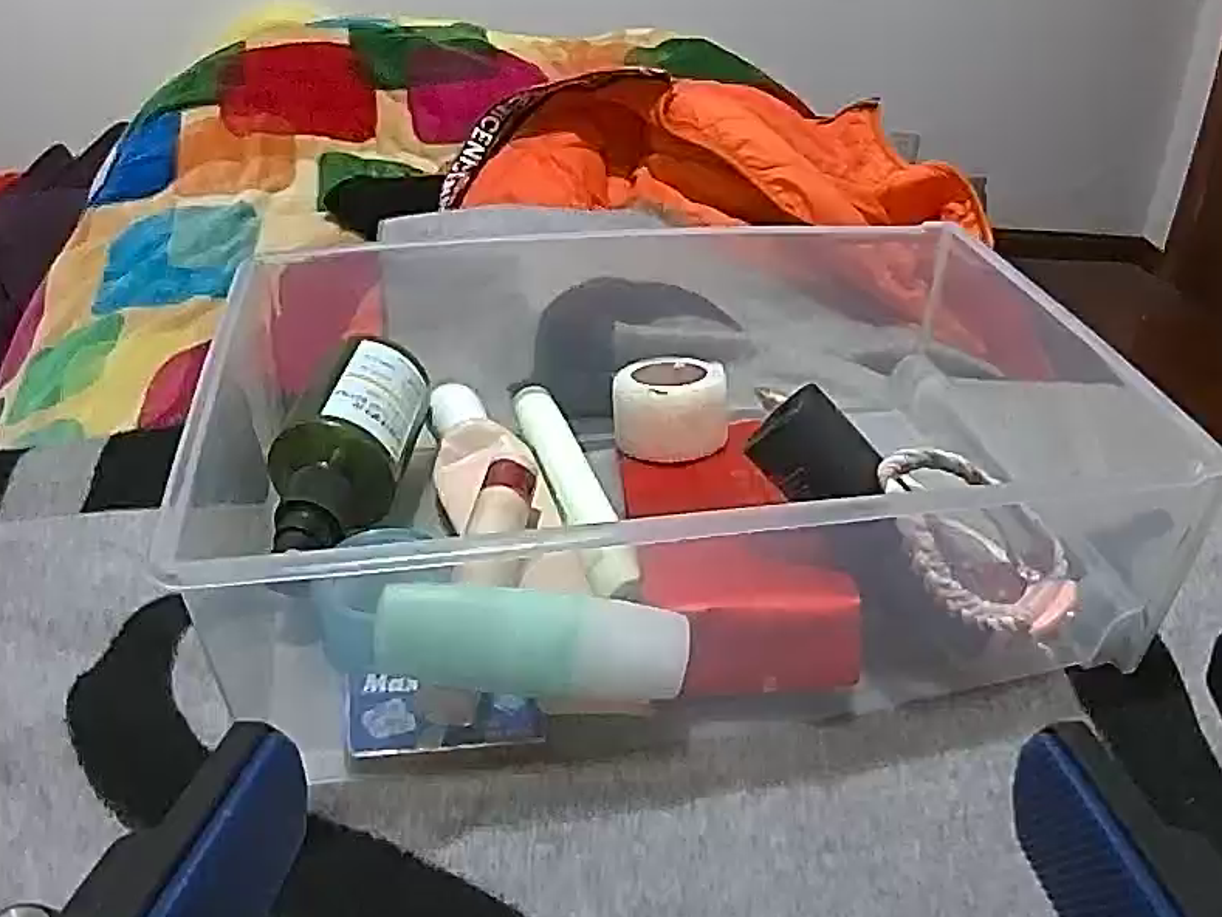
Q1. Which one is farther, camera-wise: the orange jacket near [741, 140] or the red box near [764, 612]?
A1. The orange jacket

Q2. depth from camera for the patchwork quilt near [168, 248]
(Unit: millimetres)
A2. Roughly 648mm

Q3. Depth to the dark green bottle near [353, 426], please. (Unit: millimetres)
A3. Roughly 267mm

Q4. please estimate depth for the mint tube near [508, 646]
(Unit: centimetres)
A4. Roughly 19.5cm

